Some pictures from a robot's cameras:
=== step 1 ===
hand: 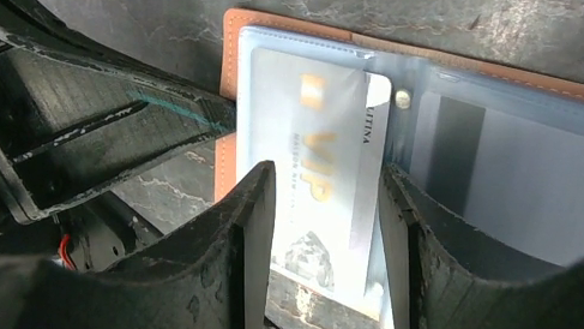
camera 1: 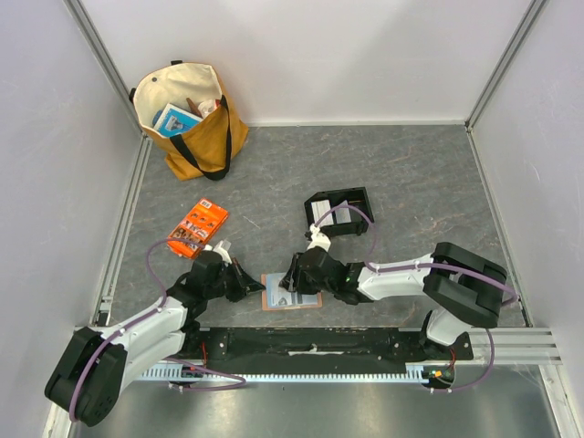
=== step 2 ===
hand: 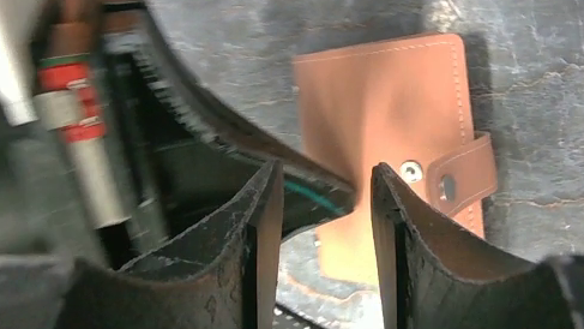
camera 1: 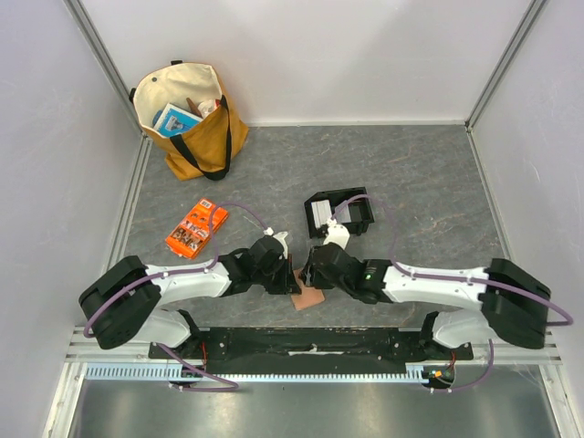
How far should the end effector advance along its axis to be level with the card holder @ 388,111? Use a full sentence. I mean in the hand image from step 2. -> Projected onto the approach axis, the distance from the fingertips to the card holder @ 388,111 comes to 4.0cm.
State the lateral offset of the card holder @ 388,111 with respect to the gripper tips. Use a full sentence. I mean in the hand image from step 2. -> I need to move sideways to line up with the card holder @ 388,111, and the move is 2.5cm to the right.
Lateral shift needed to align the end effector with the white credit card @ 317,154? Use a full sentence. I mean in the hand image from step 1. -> Lining my fingers up with the white credit card @ 317,154 takes a sideways move of 0.3cm to the left.
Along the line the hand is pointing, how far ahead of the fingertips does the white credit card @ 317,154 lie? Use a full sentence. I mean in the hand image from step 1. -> Projected onto the approach axis, the distance from the fingertips to the white credit card @ 317,154 comes to 1.2cm.
